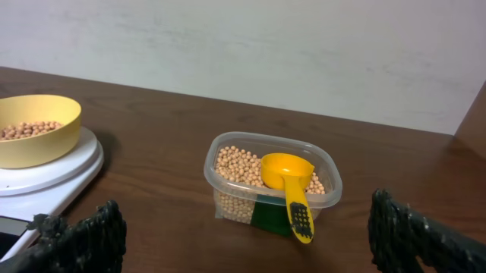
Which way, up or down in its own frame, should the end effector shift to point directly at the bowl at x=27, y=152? To aim directly at the bowl at x=27, y=152, the end effector must shift, in its own frame, down.
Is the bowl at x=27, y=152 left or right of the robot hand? For the bowl at x=27, y=152, it's left.
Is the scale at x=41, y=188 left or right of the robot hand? For the scale at x=41, y=188, it's left.
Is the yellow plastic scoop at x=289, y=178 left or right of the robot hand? For the yellow plastic scoop at x=289, y=178, it's right.
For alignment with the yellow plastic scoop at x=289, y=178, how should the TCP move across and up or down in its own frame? Shift 5.3 centimeters to the right and 8.5 centimeters down.
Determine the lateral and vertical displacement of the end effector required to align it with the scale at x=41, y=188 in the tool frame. Aligning the claw with the scale at x=41, y=188 in the gripper's frame takes 22.0 centimeters to the left and 9.3 centimeters down.
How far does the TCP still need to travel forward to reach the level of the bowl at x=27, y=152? Looks like 15.4 centimeters.
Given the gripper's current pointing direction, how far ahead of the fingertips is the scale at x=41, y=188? About 14.6 centimeters.
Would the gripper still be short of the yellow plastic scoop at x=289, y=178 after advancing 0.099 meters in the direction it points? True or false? True
